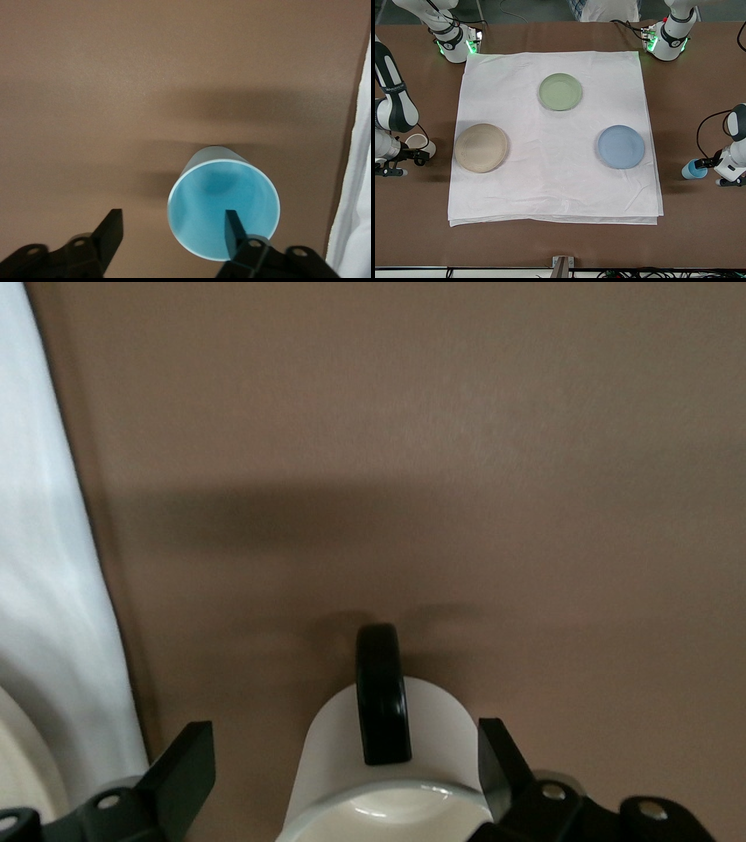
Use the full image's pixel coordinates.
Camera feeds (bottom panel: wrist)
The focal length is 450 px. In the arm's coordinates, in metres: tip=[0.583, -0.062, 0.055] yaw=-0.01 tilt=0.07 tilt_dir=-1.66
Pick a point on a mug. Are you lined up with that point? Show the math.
Mug: pixel (385, 773)
Where the gripper would land: (353, 661)
Gap right in the image ≈ 0.014 m
Gap up in the image ≈ -0.010 m
Image right, in the arm's axes = (cos(yaw), sin(yaw)) = (cos(-0.01), sin(-0.01)) = (1.000, -0.010)
Image up, in the arm's axes = (-sin(yaw), cos(yaw)) = (0.010, 1.000)
Move = gap right * image right + gap up * image up = 0.014 * (1.000, -0.010) + (-0.010) * (0.010, 1.000) = (0.014, -0.010) m
Goal = tip + move = (0.583, -0.062) + (0.014, -0.010) = (0.597, -0.072) m
Distance to move = sqrt(0.014^2 + (-0.010)^2) = 0.017 m
Lined up (within 0.02 m)? 0.017 < 0.02, so yes
